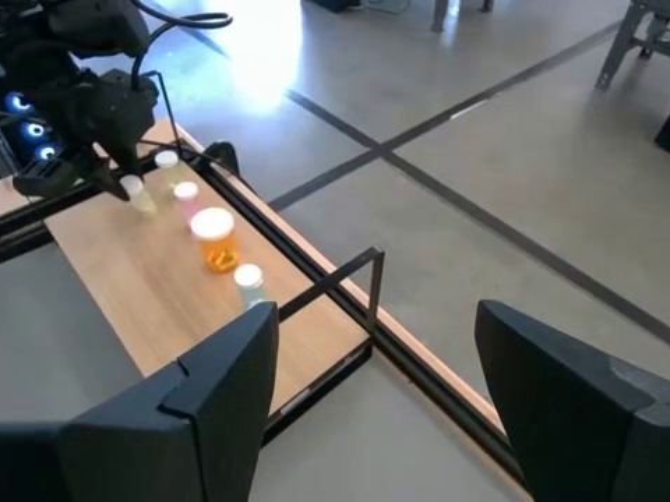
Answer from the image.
Okay, pixel (258,74) versus pixel (108,131): which one's closer to the camera? Answer in a sentence. -> It's pixel (108,131).
Where along the depth axis is pixel (486,29), counting from the camera? Tell me briefly. -> About 3.131 m from the camera.
What's the depth to pixel (433,385)? Tell me briefly. -> Roughly 0.465 m from the viewpoint.
Pixel (494,314) is how far from the camera? Tell me briefly. -> Depth: 0.100 m.
Say which is nearer to the lens: pixel (335,338) or pixel (201,99). Answer in a sentence. -> Pixel (335,338) is the nearer one.
Distance, pixel (494,314) to pixel (201,99)? Answer in a sentence. -> My estimate is 2.682 m.
